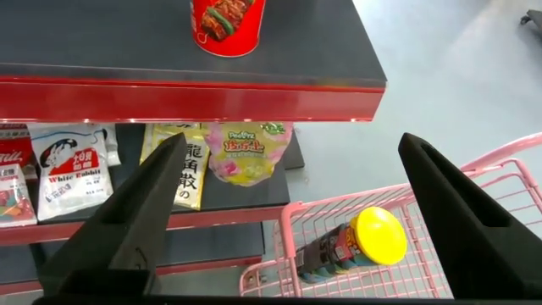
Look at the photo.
In this image, the depth of the red can near (x=226, y=24) is roughly 22.2 cm.
Between the spot at (x=198, y=146) and the spot at (x=487, y=47), the object deeper in the scene is the spot at (x=487, y=47).
Between the spot at (x=482, y=13) and the spot at (x=452, y=268), the one that comes first in depth is the spot at (x=452, y=268).
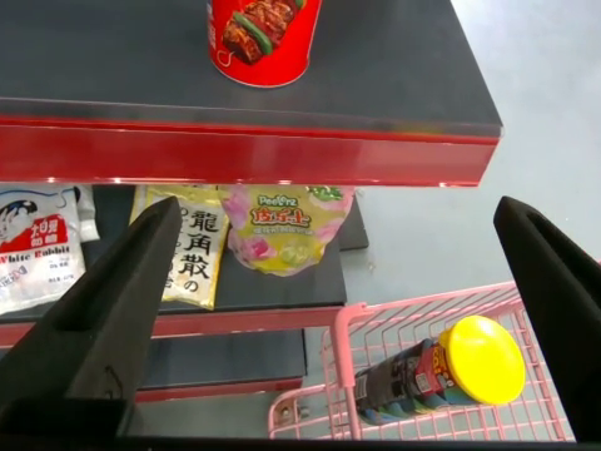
In this image, the depth of the spot at (x=321, y=124) is roughly 25.1 cm.
Between the yellow lid near (x=455, y=368) and the pink cart near (x=342, y=356), the object deeper in the scene is the pink cart.
Between the spot at (x=208, y=377) and the spot at (x=587, y=342), the one that comes first in depth is the spot at (x=587, y=342).
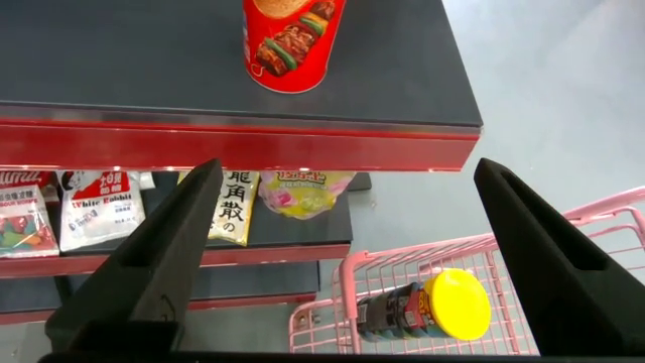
In this image, the depth of the yellow-lidded tube near (x=428, y=309) is roughly 33.4 cm.
Between the pale floor near (x=564, y=101) and the spot at (x=293, y=207), the object deeper in the scene is the pale floor near (x=564, y=101).
Between the spot at (x=421, y=211) and the spot at (x=305, y=230), the one that comes first in depth is the spot at (x=305, y=230).
